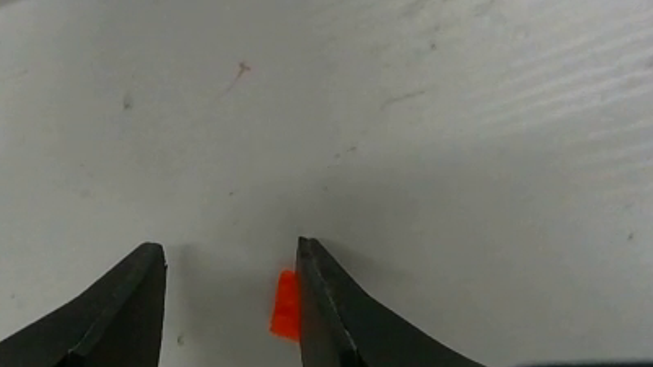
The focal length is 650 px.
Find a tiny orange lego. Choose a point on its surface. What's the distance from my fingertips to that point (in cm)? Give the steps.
Where the fingertips would meet: pixel (229, 254), depth: about 14.9 cm
Tiny orange lego: pixel (285, 305), depth: about 15.6 cm
Ahead = object depth - fingertip depth = 15.6 - 14.9 = 0.7 cm
Right of the fingertips: about 1.3 cm
Down from the fingertips: about 1.3 cm
Straight-line distance = sqrt(ahead^2 + right^2 + down^2) = sqrt(0.7^2 + 1.3^2 + 1.3^2) = 2.0 cm
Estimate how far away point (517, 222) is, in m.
0.14
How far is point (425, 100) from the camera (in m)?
0.14
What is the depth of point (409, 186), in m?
0.14
